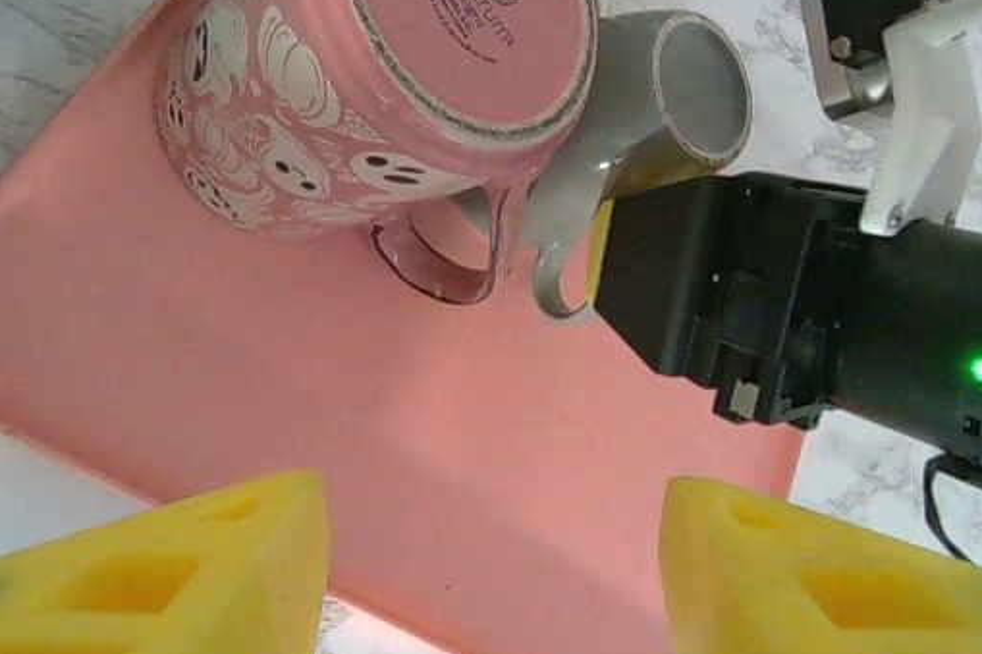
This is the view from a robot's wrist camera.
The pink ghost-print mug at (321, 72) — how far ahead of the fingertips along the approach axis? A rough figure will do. Estimated 9 centimetres.
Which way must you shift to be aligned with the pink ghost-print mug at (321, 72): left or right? Left, I think.
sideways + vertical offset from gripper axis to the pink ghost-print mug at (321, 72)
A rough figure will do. Shift 4 centimetres left and 3 centimetres up.
